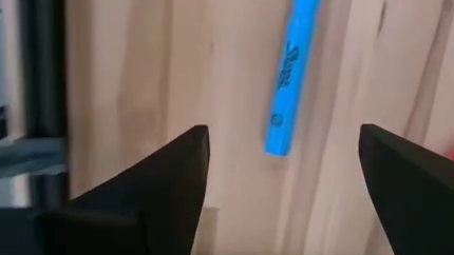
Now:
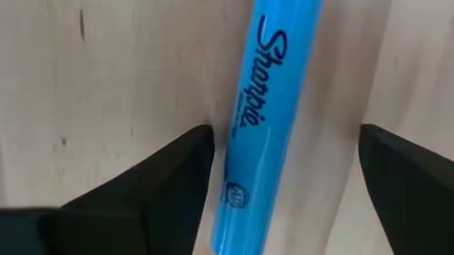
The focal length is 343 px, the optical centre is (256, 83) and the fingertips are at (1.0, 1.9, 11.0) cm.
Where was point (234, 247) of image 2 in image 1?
[274, 146]
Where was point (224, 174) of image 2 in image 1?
[270, 108]
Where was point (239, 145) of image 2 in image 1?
[278, 96]
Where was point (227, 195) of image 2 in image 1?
[271, 120]
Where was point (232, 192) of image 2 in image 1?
[274, 118]
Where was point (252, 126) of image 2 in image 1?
[284, 87]
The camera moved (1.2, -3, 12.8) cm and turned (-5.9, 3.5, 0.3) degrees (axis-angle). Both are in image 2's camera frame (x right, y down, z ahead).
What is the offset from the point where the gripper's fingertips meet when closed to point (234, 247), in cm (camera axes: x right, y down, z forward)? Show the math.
Match in image 1: (274, 146)
Lens distortion: small
Without the rotation = (274, 146) rotated by (5.9, -3.5, -0.3) degrees = (253, 110)
Disparity in y = 110 − 247 = -137 px
Pixels from centre = 110 − 83 = 27 px
Depth = (focal length × move down − pixels from centre × move ahead) / disparity = (343 × (-3) − 27 × 12.8) / (-137) = (-1029 − 345.6) / (-137) = -1374.6 / (-137) = 10.0 cm
Right of the camera = (x − centre x) × depth / focal length = (234 − 256) × 10.0 / 343 = -0.6 cm
Down from the camera = (y − centre y) × depth / focal length = (247 − 83) × 10.0 / 343 = 4.8 cm
Offset = (right, down, depth) − fingertips = (-0.6, 4.8, 10.0) − (1.0, 1.9, 11.0) = (-1.6, 2.9, -1.0) cm
Between the fingers? no
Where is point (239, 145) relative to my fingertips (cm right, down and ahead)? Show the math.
Match in image 1: (278, 96)
Lens distortion: small
Without the rotation = (278, 96) rotated by (5.9, -3.5, -0.3) degrees = (257, 61)
Disparity in y = 61 − 145 = -84 px
Pixels from centre = 61 − 83 = -22 px
Depth = (focal length × move down − pixels from centre × move ahead) / disparity = (343 × (-3) − (-22) × 12.8) / (-84) = (-1029 − (-281.6)) / (-84) = -747.4 / (-84) = 8.9 cm
Right of the camera = (x − centre x) × depth / focal length = (239 − 256) × 8.9 / 343 = -0.4 cm
Down from the camera = (y − centre y) × depth / focal length = (145 − 83) × 8.9 / 343 = 1.6 cm
Offset = (right, down, depth) − fingertips = (-0.4, 1.6, 8.9) − (1.0, 1.9, 11.0) = (-1.4, -0.3, -2.1) cm
Between the fingers? yes
